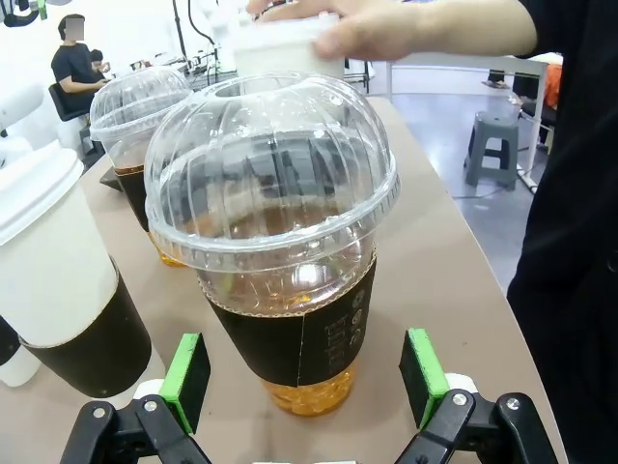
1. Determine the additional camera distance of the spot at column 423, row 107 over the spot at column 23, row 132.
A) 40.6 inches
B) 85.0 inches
A)
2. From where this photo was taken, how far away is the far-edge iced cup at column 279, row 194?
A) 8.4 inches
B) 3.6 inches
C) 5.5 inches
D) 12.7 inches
B)
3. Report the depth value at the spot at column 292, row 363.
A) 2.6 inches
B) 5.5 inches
B)
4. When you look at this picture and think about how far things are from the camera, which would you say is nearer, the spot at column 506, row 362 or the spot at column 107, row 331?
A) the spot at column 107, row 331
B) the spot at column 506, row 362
A)
